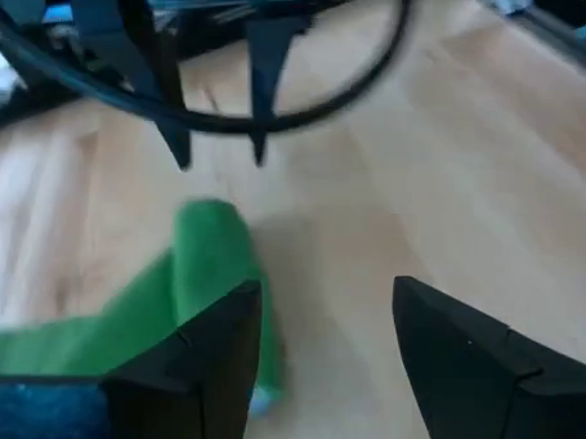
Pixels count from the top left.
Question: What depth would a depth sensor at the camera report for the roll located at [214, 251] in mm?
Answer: roughly 192 mm

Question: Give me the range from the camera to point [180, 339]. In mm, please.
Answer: roughly 69 mm

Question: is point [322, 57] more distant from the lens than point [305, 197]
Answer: yes

